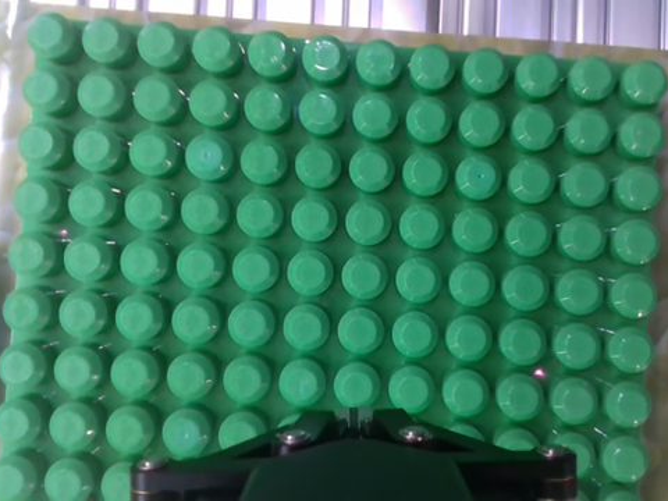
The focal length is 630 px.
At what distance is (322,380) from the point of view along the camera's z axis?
366 mm

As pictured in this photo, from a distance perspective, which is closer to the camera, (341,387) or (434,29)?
(341,387)

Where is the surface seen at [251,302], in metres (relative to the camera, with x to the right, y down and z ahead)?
(-0.048, 0.030, 0.370)

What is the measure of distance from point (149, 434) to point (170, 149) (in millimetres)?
164

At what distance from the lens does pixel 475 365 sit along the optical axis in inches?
14.60

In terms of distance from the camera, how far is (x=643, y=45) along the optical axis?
1.424ft

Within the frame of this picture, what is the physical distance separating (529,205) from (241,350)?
0.19 meters

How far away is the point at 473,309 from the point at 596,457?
0.372 feet

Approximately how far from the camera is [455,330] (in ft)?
1.20

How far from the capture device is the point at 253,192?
1.236 ft

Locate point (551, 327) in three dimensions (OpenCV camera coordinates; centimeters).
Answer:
(13.1, 4.6, 37.2)

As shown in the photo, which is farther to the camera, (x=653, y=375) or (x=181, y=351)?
(x=653, y=375)

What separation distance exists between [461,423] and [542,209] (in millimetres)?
137

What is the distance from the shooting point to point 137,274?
369mm

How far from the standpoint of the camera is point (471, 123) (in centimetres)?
36.9

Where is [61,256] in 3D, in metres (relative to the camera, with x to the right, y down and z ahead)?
(-0.159, 0.004, 0.378)

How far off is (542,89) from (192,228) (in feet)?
0.73

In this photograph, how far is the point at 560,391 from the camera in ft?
1.19

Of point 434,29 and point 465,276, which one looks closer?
point 465,276

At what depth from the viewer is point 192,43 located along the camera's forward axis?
381 millimetres

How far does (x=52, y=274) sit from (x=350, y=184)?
7.15 inches
